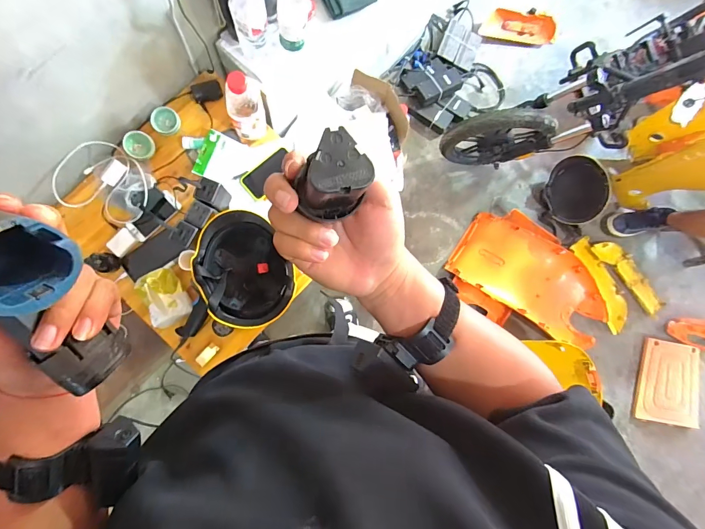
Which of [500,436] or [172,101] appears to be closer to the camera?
[500,436]

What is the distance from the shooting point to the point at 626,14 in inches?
62.18

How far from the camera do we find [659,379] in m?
1.547

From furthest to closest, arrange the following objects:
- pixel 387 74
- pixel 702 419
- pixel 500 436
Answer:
pixel 702 419 → pixel 387 74 → pixel 500 436

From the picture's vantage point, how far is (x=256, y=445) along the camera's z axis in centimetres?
28.2

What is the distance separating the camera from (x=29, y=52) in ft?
1.816

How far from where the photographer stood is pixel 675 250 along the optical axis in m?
1.580

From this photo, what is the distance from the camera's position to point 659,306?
158.2 centimetres

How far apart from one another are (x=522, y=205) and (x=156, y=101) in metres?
1.361

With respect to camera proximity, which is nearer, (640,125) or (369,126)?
(369,126)

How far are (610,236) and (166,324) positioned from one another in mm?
1714

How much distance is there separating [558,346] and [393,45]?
4.177 ft

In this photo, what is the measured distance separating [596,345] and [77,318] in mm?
1761

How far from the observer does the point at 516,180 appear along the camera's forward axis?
1.529 metres

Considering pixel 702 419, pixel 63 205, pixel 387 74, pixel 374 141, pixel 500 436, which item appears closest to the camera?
pixel 500 436

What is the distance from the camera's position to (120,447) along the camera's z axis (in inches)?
10.97

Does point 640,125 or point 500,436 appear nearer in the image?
point 500,436

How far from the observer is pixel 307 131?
1.105m

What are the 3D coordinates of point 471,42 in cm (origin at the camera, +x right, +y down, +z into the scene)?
(48.6, -91.8, 150.4)

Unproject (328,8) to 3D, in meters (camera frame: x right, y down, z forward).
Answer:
(-0.062, -0.631, 0.877)

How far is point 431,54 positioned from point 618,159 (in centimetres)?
90.2

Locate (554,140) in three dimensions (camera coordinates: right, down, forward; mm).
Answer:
(640, -396, 1182)

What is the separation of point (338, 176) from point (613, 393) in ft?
5.807
